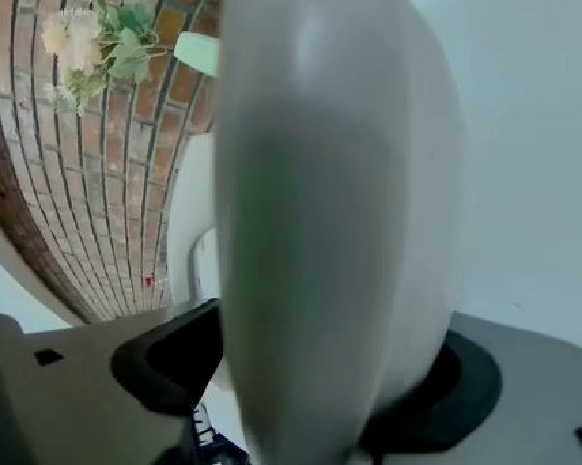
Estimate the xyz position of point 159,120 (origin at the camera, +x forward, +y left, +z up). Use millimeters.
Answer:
(360, 287, 233)

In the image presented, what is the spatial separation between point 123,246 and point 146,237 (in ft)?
0.411

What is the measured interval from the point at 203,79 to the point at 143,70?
0.138 metres

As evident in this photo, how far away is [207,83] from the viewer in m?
0.328

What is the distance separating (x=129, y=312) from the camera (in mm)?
1368

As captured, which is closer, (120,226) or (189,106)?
(189,106)

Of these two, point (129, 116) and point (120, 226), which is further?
point (120, 226)

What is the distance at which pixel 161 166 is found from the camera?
46.1 cm

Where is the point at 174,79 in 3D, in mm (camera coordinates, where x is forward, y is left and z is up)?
(299, 229, 286)

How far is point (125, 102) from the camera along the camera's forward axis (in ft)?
0.980

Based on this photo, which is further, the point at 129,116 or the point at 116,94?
the point at 129,116

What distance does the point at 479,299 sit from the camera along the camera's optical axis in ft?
0.280

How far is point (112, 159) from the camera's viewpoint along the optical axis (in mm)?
391

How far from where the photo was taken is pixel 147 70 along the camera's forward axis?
21.1 centimetres

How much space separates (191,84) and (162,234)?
555 millimetres

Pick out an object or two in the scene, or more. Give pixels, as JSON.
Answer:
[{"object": "handset", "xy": [312, 196]}]

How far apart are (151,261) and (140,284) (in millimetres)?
312

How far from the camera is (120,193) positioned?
0.484 m
